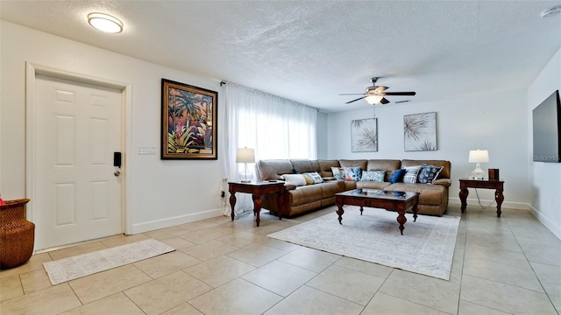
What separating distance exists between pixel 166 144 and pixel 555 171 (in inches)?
210

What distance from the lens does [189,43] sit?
2.96 meters

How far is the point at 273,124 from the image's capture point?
5461mm

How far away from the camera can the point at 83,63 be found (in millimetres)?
2982

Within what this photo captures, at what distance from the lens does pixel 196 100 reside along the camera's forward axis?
407 centimetres

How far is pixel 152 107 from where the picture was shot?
3.57m

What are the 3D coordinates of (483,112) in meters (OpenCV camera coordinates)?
(4.27, -0.95, 5.27)

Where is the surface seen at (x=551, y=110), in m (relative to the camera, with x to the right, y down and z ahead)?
(3.49, -0.60, 3.23)

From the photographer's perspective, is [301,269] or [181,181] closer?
[301,269]

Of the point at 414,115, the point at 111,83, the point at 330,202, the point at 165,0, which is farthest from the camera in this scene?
the point at 414,115

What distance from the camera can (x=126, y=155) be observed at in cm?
333

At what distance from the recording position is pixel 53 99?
9.41 feet

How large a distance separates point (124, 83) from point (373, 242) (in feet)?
12.3

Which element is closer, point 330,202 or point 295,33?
point 295,33

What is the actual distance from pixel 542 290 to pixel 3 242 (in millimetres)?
4423

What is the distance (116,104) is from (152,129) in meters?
0.54

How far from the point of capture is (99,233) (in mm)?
3191

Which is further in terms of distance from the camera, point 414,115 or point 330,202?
point 414,115

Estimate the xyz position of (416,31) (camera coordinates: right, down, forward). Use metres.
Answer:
(1.44, -1.34, 2.65)

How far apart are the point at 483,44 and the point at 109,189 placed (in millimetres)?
4947

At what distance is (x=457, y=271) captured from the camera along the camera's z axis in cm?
220

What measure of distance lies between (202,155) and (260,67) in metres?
1.69

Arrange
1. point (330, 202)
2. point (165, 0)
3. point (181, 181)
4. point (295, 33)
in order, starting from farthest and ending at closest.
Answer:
1. point (330, 202)
2. point (181, 181)
3. point (295, 33)
4. point (165, 0)
